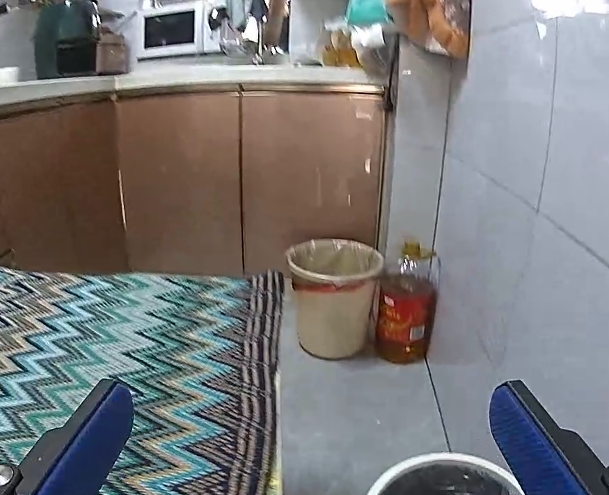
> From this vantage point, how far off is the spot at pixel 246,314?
20.9 in
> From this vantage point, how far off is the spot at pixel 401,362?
47.1 in
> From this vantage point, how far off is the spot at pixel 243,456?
12.6 in
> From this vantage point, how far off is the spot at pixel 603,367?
14.6 in
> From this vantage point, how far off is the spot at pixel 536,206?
22.3 in
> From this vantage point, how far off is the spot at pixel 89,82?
43.9 in
